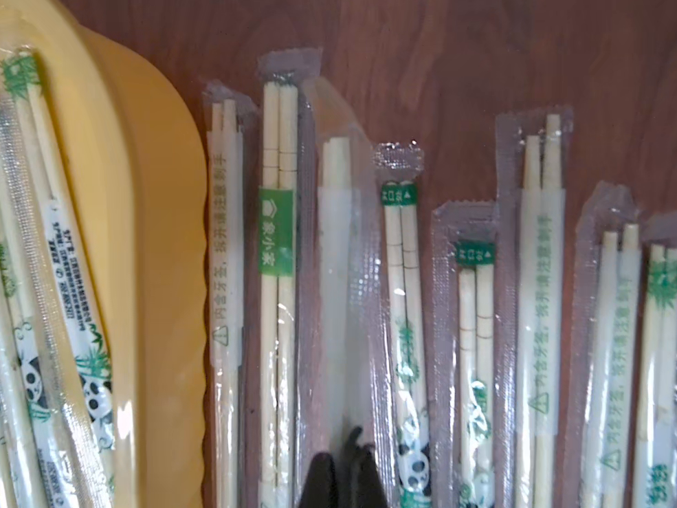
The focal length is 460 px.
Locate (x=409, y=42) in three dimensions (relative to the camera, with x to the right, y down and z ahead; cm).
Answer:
(2.2, -6.0, 13.5)

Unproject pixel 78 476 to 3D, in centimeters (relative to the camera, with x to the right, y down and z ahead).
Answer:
(-9.6, 7.6, 18.1)

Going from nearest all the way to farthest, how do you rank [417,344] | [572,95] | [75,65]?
[75,65]
[572,95]
[417,344]

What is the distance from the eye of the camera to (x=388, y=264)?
148 millimetres

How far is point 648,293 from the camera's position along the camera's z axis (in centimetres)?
13.8

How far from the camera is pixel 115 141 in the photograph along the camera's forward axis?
0.292 ft

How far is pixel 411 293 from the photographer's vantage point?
5.85 inches

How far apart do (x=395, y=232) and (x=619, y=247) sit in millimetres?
68

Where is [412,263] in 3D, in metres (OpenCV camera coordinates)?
(0.024, 0.002, 0.147)

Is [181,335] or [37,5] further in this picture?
[181,335]

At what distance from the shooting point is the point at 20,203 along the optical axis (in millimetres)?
163

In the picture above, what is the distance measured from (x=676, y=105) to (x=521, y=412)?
3.88 inches

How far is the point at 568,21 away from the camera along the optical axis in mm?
128

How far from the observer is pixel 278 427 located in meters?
0.17

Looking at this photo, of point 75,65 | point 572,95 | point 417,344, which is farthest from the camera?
point 417,344

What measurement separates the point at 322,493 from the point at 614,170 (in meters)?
0.12

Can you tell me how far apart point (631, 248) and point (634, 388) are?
4.3 centimetres

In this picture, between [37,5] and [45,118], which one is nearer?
[37,5]

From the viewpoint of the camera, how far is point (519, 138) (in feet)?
0.45

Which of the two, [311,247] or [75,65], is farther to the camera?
[311,247]

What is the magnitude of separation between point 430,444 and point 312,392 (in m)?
0.04

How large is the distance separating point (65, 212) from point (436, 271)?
4.94 inches

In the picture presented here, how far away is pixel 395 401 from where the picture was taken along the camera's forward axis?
15.8cm
